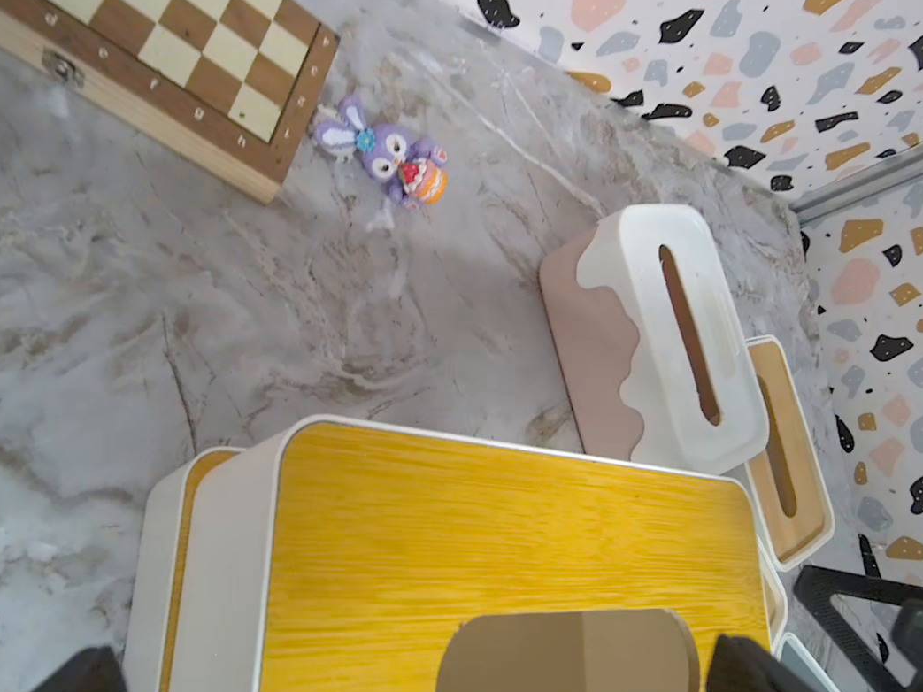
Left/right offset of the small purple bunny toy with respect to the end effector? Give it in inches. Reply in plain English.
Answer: The horizontal offset in the image from the tool tip to the small purple bunny toy is 0.4 inches to the left.
